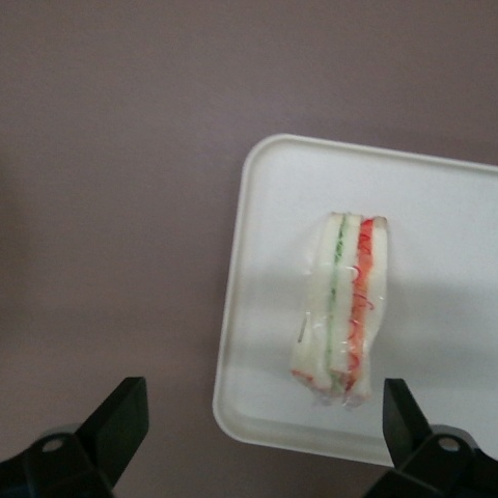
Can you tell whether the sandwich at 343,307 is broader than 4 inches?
no
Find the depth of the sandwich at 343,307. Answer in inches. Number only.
11.2
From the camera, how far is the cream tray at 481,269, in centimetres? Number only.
33.1
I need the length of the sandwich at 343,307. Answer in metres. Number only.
0.144
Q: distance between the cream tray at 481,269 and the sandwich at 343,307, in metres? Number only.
0.131
